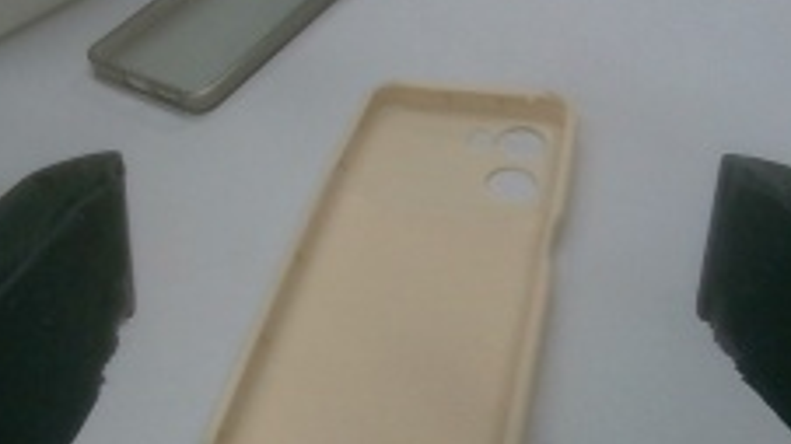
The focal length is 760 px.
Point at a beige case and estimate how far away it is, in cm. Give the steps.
Pixel: (404, 330)
Edges: (275, 293), (540, 341)
Size in pixels = sqrt((540 - 275)^2 + (341 - 293)^2) = 269 px
Actual size ≈ 8.2 cm
Distance from the camera = focal length * actual size / size in pixels = 760 * 8.2 / 269 = 23.2 cm
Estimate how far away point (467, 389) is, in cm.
21.0
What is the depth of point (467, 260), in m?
0.243
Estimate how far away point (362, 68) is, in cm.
32.6
